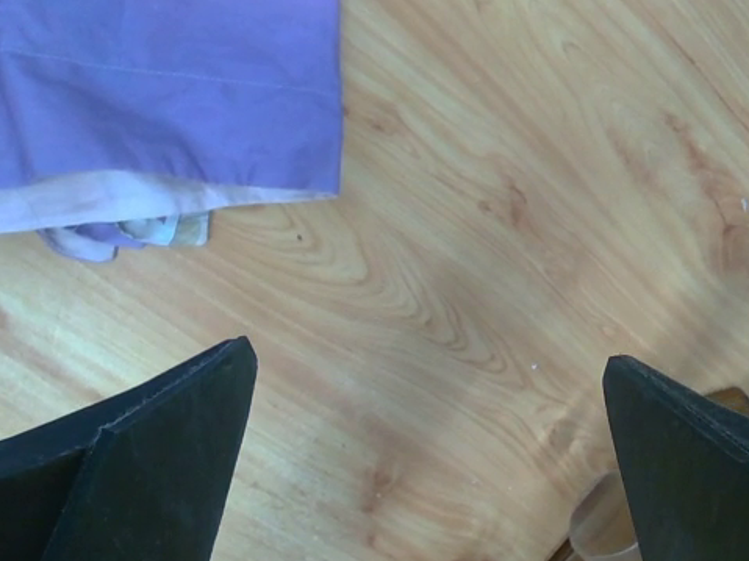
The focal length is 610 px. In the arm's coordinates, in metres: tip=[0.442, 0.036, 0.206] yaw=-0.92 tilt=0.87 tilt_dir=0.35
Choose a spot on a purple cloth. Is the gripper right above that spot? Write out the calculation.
Purple cloth: at (122, 47)
Spot straight below the gripper: (313, 301)
Gap right in the picture ≈ -0.087 m
Gap up in the picture ≈ 0.109 m
Picture right, in the arm's axes = (cos(yaw), sin(yaw)) = (cos(-0.92), sin(-0.92)) = (0.606, -0.796)
Picture up, in the arm's axes = (-sin(yaw), cos(yaw)) = (0.796, 0.606)
Move = gap right * picture right + gap up * picture up = -0.087 * (0.606, -0.796) + 0.109 * (0.796, 0.606) = (0.034, 0.135) m
New position = tip + move = (0.442, 0.036) + (0.034, 0.135) = (0.476, 0.171) m
Length of the move = sqrt(0.034^2 + 0.135^2) = 0.139 m
Lined up (within 0.02 m)? 0.139 >= 0.02, so no
